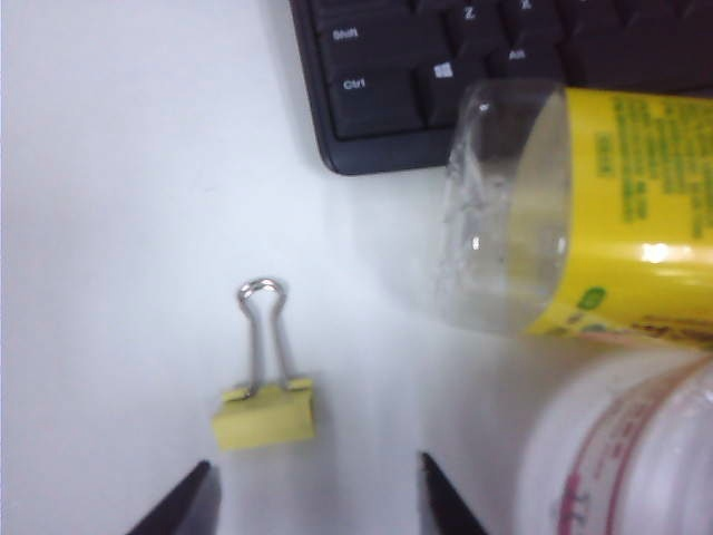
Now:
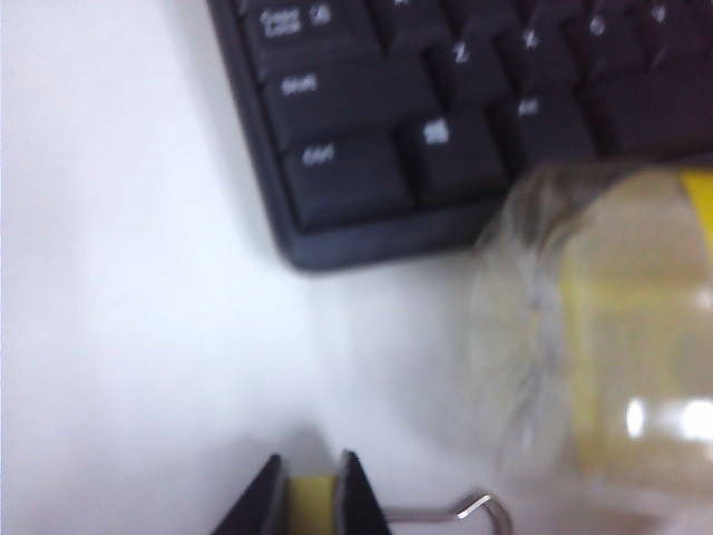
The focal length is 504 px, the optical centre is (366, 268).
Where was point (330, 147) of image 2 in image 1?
[363, 79]
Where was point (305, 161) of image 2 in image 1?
[345, 86]
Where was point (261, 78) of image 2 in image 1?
[318, 29]
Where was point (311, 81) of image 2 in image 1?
[354, 31]
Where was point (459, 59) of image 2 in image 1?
[467, 16]
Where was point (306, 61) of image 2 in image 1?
[352, 18]
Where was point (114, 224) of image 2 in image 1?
[208, 137]
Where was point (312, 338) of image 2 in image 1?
[342, 224]
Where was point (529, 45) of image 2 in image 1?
[524, 7]
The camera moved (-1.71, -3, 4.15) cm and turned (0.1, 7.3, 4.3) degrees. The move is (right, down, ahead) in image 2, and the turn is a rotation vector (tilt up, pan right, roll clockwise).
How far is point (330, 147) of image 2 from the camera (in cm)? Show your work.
Same point in image 1: (363, 79)
Lens distortion: small
Without the rotation = (363, 79) rotated by (-0.1, -7.3, -4.3) degrees = (284, 81)
Disparity in y = 81 − 147 = -66 px
Pixels from centre = 81 − 268 = -187 px
Depth = (focal length × move down − pixels from centre × move ahead) ÷ disparity = (504 × (-3) − (-187) × 4.15) ÷ (-66) = (-1512 − (-776.05)) ÷ (-66) = -735.95 ÷ (-66) = 11.2 cm
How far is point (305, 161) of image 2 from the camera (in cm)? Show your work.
Same point in image 1: (345, 86)
Lens distortion: small
Without the rotation = (345, 86) rotated by (-0.1, -7.3, -4.3) degrees = (266, 89)
Disparity in y = 89 − 161 = -72 px
Pixels from centre = 89 − 268 = -179 px
Depth = (focal length × move down − pixels from centre × move ahead) ÷ disparity = (504 × (-3) − (-179) × 4.15) ÷ (-72) = (-1512 − (-742.85)) ÷ (-72) = -769.15 ÷ (-72) = 10.7 cm
